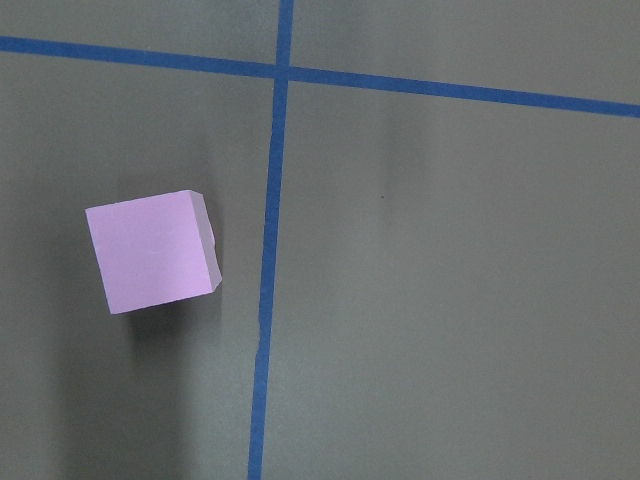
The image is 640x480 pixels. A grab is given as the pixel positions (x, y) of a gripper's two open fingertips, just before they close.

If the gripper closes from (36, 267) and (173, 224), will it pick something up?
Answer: No

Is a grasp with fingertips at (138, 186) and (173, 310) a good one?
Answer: Yes

